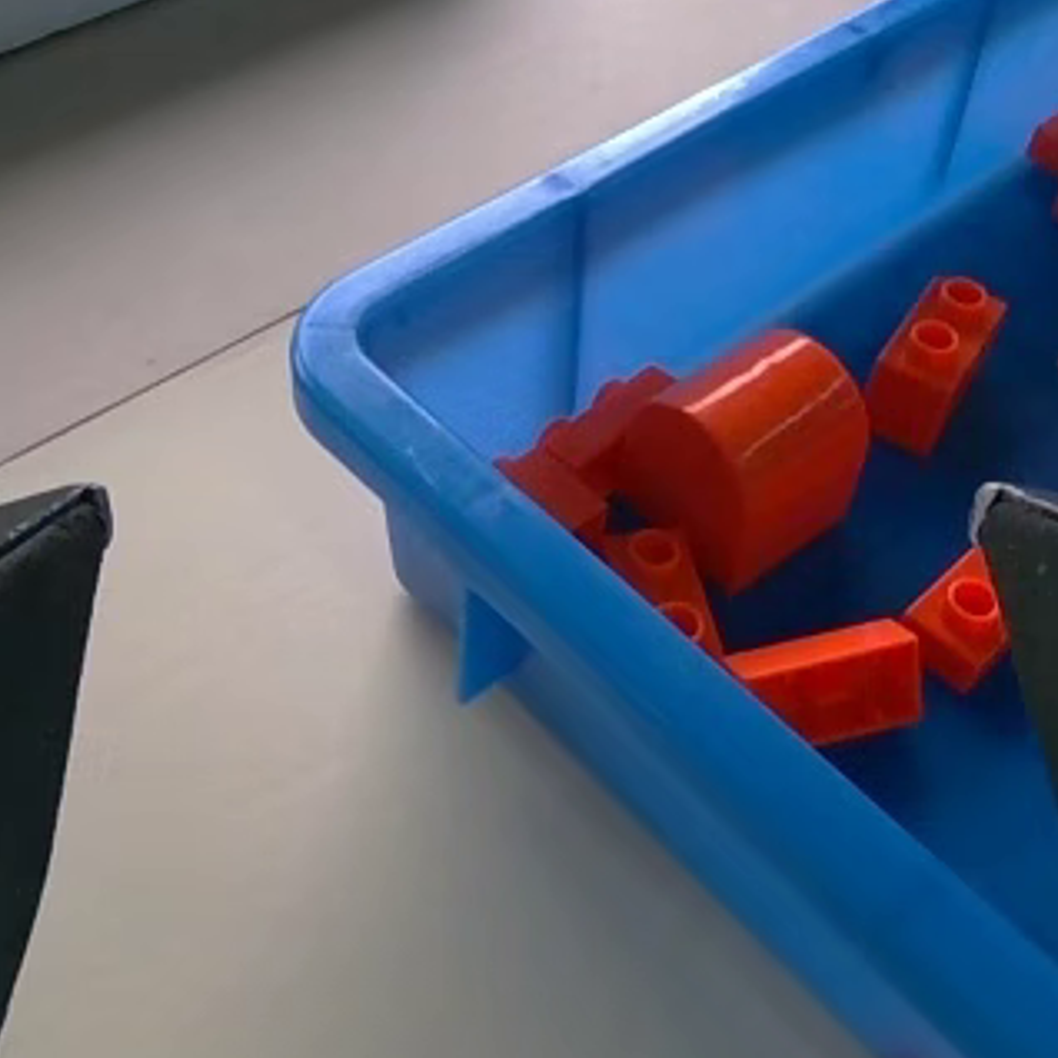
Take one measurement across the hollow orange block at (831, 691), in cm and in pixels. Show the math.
Real span ≈ 1.6 cm
Opposite edges: (819, 636), (843, 740)
Span in the image = sqrt((843 - 819)^2 + (740 - 636)^2) = 107 px
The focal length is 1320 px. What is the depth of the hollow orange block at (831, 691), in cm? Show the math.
Depth = focal length * real span / span in the image = 1320 * 1.6 / 107 = 19.7 cm
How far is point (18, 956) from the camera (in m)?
0.08
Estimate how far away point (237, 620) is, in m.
0.22
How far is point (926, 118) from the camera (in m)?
0.26
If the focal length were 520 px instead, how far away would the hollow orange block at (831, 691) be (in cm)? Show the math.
Depth = focal length * real span / span in the image = 520 * 1.6 / 107 = 7.8 cm
